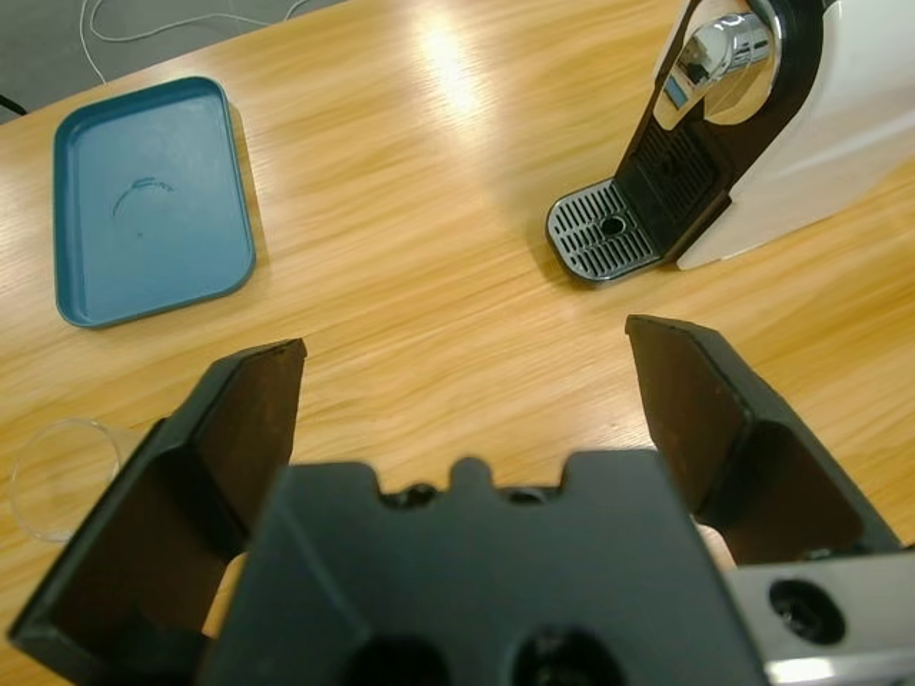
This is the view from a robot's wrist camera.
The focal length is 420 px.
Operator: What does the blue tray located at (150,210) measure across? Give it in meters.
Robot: The span of the blue tray located at (150,210) from edge to edge is 0.168m.
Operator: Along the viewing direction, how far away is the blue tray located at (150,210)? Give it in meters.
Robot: The z-distance from the camera to the blue tray located at (150,210) is 0.383m.
